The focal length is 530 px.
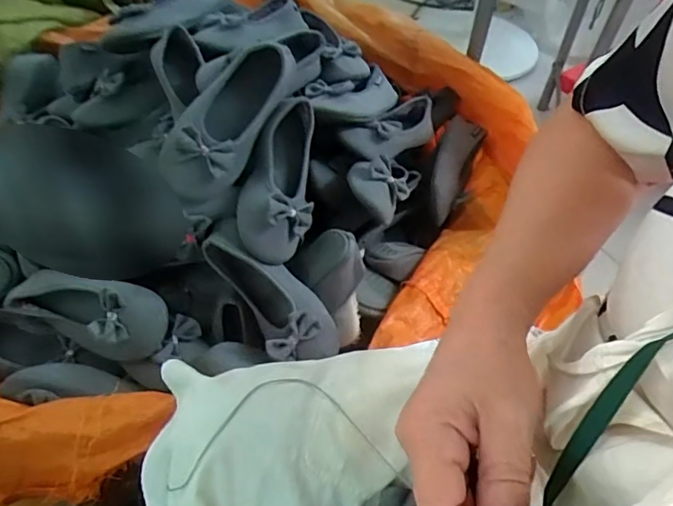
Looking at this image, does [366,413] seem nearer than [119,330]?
Yes

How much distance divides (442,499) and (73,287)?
637mm

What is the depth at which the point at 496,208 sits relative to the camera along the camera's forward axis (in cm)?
99.1

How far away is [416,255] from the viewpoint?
844mm

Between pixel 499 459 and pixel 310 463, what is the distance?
16.1 centimetres

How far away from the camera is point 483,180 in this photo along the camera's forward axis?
1.00 metres

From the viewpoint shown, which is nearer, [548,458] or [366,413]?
[548,458]

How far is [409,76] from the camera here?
48.55 inches

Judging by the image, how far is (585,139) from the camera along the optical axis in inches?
13.50

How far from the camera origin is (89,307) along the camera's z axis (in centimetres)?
74.0

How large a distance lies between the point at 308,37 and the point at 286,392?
65.0 cm

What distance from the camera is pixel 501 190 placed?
1.00 metres

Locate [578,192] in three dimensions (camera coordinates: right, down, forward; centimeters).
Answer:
(14.9, -3.7, 32.5)

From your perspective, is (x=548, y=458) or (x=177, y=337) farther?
(x=177, y=337)

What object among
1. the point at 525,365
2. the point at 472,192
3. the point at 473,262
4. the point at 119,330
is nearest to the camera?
the point at 525,365

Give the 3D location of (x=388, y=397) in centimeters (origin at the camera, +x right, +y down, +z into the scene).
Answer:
(3.8, 10.6, 38.7)

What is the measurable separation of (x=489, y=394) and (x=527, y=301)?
0.218ft

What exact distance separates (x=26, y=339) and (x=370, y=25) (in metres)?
0.95

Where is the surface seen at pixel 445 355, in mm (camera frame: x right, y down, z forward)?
(58, 54, 278)

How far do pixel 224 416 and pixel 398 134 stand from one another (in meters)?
0.60

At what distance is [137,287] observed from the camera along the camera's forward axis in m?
0.70

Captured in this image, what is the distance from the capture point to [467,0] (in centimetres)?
183.6

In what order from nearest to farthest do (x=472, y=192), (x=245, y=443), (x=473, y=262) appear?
(x=245, y=443) < (x=473, y=262) < (x=472, y=192)
